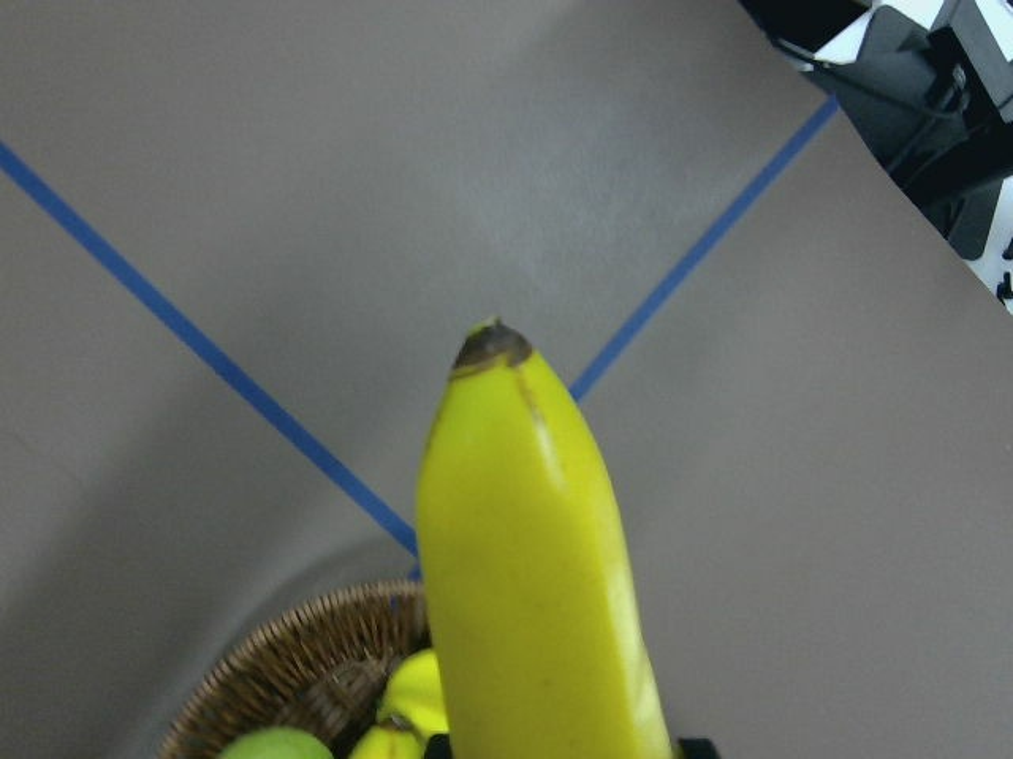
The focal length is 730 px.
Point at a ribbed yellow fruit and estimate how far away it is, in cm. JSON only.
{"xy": [546, 672], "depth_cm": 11.5}
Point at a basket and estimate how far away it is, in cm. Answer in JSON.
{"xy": [311, 671], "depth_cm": 37.9}
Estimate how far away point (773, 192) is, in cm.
48.6
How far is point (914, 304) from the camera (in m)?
0.505
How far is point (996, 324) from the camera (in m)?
0.521
